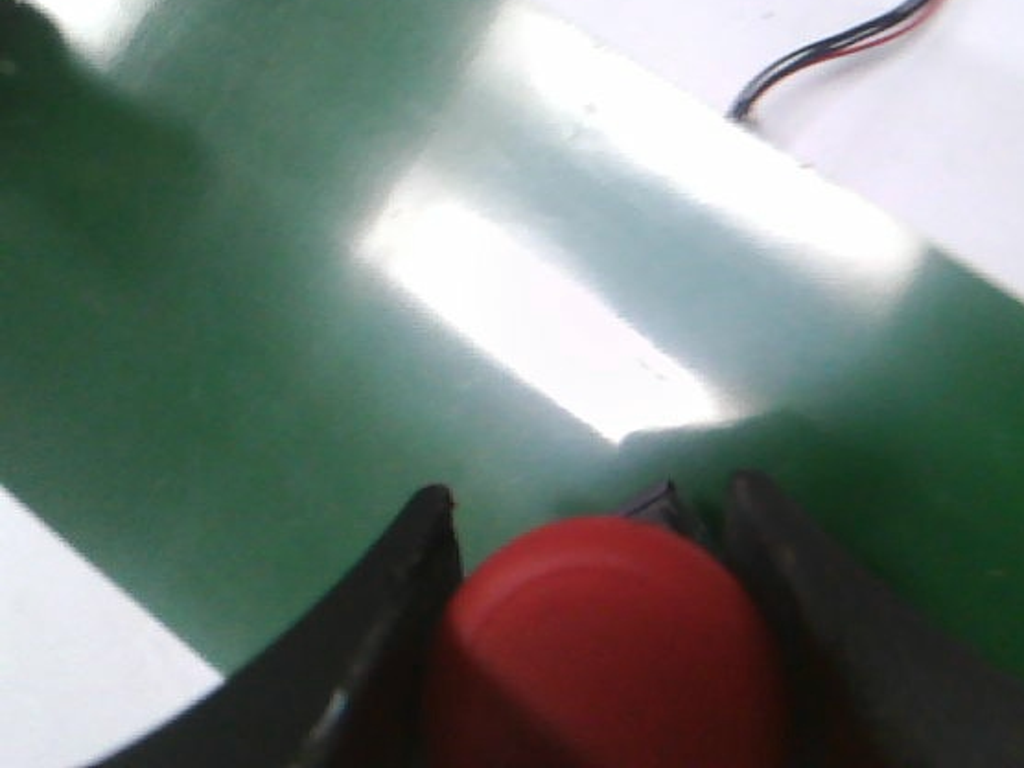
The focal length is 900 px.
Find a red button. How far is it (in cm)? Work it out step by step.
Pixel: (599, 643)
Edges: (437, 642), (772, 642)
Span in pixels = 772 - 437 = 335 px
True span ≈ 3.3 cm
Distance = focal length * true span / span in pixels = 900 * 3.3 / 335 = 8.9 cm
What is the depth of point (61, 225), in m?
0.210
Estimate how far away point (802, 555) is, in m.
0.093
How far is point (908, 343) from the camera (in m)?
0.179
